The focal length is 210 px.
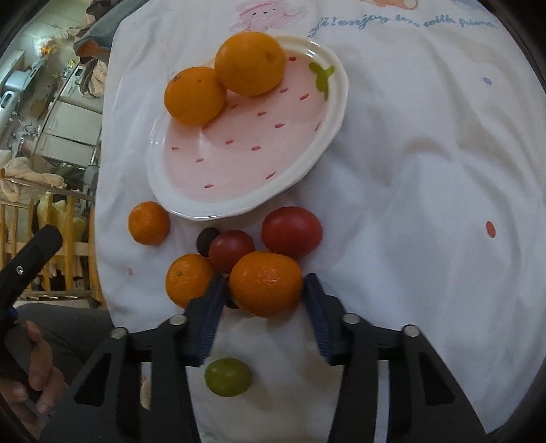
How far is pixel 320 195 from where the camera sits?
0.432 feet

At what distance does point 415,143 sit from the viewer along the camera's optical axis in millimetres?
101

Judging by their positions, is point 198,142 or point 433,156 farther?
point 198,142

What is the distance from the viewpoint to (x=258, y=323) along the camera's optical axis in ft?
0.426

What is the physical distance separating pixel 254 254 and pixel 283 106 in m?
0.125

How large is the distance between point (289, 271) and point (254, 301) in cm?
2.4

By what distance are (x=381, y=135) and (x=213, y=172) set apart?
5.36 inches

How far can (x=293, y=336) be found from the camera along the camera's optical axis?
0.379 ft

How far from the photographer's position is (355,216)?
0.120 metres

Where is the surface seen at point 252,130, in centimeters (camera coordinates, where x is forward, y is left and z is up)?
(16.6, 1.1, 8.2)

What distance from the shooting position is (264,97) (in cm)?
16.5

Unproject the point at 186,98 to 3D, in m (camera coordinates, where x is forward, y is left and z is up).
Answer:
(0.150, 0.068, 0.112)

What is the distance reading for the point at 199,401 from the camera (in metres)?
0.137

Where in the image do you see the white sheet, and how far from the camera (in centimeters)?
(427,191), 9.6 centimeters

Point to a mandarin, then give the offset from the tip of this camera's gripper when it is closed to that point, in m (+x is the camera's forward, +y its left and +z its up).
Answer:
(266, 283), offset (-0.025, 0.000, 0.008)

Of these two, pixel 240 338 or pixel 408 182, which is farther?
pixel 240 338

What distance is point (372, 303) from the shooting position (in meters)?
0.098

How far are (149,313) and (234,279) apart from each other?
132 millimetres

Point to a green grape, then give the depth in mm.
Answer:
[228,377], 113 mm

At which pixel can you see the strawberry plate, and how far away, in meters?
[328,136], 0.111 meters
